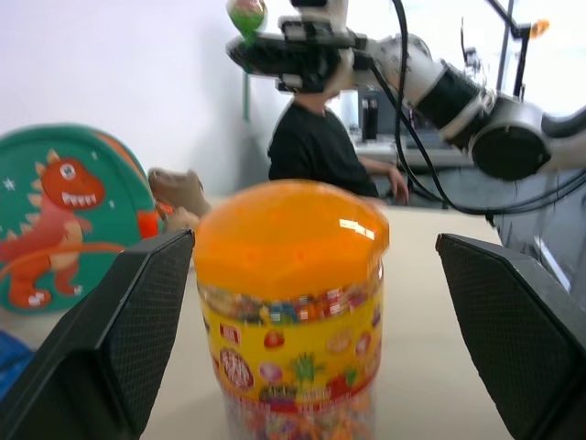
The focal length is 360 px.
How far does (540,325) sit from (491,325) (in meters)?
0.01

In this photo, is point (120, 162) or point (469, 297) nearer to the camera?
point (469, 297)

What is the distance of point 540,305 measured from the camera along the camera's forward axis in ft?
0.21

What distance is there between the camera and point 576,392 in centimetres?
5.7

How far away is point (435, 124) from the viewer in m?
0.36

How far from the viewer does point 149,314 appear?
7.0 cm

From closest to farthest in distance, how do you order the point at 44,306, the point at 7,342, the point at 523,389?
1. the point at 523,389
2. the point at 7,342
3. the point at 44,306

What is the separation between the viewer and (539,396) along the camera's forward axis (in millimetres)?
62

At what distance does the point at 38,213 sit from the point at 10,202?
0.03 m

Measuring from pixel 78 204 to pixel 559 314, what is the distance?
1.540 feet

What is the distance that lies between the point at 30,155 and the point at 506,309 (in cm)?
46.8

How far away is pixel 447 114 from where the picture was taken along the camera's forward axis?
1.152 feet

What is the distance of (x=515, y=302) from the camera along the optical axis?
68 mm

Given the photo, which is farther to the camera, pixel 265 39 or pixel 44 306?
pixel 44 306

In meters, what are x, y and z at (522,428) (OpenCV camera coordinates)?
(0.043, 0.039, 0.066)

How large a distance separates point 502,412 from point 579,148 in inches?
14.14

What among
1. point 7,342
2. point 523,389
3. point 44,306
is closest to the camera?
point 523,389

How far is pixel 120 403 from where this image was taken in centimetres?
6.2

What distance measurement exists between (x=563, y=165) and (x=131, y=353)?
16.27 inches

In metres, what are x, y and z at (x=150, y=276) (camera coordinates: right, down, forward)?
(-0.028, 0.011, 0.071)

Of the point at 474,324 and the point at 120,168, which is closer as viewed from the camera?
the point at 474,324

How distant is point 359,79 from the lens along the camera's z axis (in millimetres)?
358

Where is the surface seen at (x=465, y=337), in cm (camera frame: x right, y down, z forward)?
(4.3, 2.9, 8.7)
